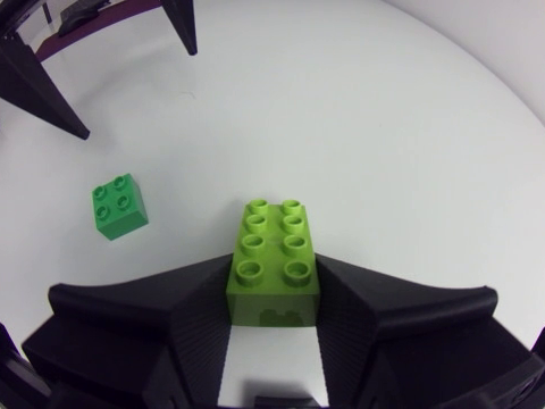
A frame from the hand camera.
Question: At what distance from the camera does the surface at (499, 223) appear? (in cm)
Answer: 16.2 cm

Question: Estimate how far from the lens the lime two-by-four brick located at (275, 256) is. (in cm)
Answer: 9.6 cm

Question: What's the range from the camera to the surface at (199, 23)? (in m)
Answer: 0.322 m

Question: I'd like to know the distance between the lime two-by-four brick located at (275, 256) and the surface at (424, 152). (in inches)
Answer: 7.0 in

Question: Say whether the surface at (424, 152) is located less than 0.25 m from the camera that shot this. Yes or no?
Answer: Yes

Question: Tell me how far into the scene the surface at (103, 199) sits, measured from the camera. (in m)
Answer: 0.143 m

